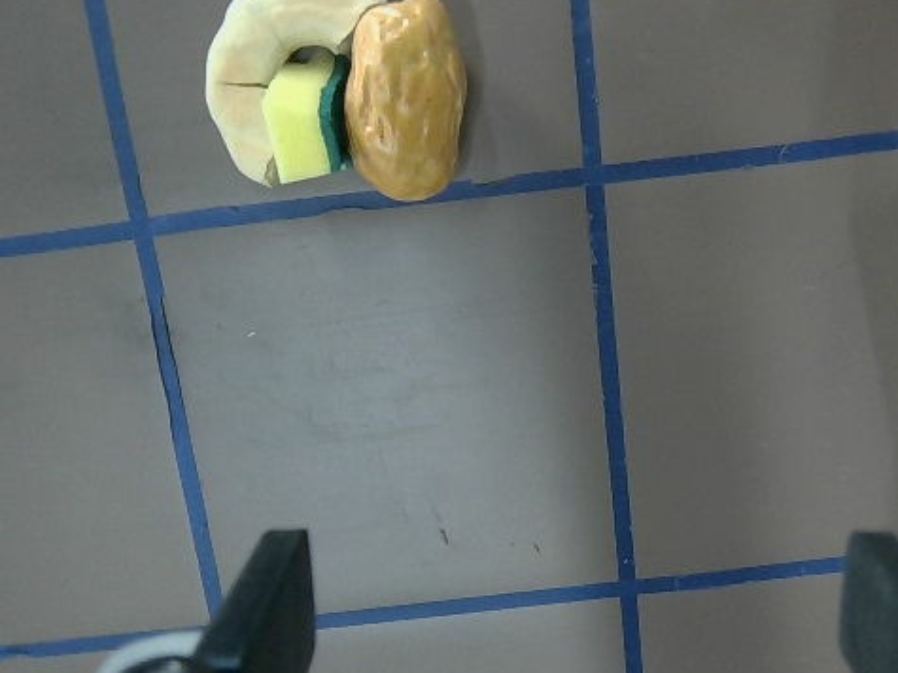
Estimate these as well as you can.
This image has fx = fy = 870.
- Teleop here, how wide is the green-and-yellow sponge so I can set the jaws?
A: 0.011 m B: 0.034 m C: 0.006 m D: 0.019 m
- B
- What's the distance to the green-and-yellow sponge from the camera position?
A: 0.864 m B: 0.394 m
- B
